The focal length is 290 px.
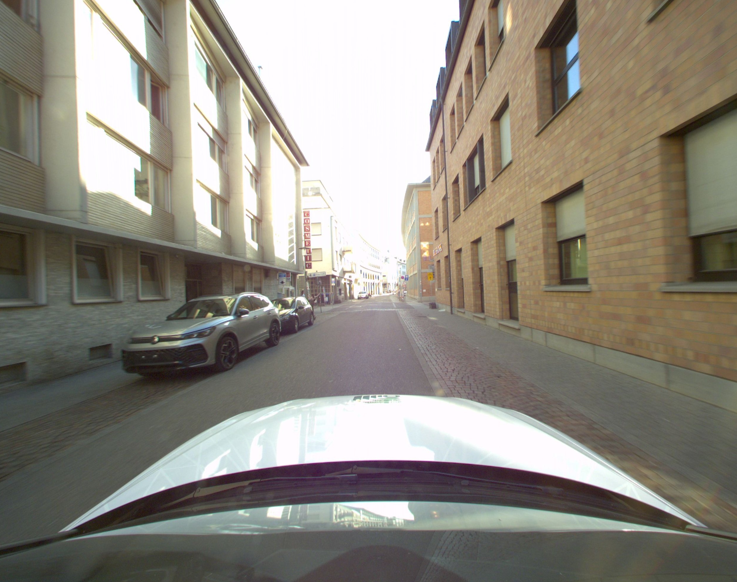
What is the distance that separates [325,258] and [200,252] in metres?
24.9

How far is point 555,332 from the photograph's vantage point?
6600mm

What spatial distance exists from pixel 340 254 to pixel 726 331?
39706 millimetres

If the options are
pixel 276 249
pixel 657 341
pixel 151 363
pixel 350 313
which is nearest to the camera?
pixel 657 341

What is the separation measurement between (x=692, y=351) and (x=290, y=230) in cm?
2077

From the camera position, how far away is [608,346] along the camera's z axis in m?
5.00

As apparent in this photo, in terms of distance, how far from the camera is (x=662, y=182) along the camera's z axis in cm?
393

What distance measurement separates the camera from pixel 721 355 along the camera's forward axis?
10.8 ft

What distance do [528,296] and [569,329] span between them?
1.86 metres

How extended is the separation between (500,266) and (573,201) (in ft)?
12.7

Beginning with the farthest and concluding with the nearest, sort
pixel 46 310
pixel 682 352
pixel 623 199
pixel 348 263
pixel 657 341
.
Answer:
pixel 348 263 → pixel 46 310 → pixel 623 199 → pixel 657 341 → pixel 682 352

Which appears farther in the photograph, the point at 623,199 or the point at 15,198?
the point at 15,198

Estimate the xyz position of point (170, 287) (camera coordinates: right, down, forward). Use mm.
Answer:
(-6557, -132, 9629)

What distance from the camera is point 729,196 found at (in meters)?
3.36

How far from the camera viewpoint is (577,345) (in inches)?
230

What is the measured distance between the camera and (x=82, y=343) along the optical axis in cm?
664

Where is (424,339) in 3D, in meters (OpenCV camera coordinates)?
(1.73, 1.47, 8.73)

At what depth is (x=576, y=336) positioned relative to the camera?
5.84m

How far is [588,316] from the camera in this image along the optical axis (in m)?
5.47

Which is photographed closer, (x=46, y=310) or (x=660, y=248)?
(x=660, y=248)

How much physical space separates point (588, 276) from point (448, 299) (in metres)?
12.7

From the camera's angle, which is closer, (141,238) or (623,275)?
(623,275)

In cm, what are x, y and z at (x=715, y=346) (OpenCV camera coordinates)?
(412, 65, 334)
